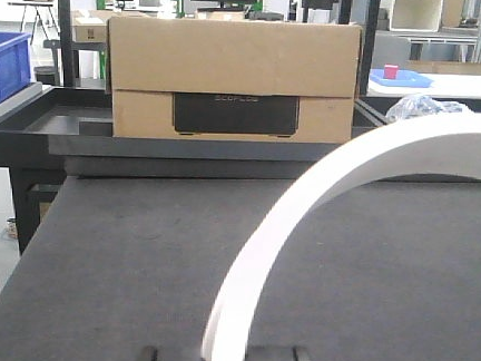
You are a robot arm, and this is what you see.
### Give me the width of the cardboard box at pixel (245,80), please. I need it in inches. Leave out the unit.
8.2

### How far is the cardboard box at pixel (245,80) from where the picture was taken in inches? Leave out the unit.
40.1

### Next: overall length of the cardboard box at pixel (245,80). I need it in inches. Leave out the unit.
17.7

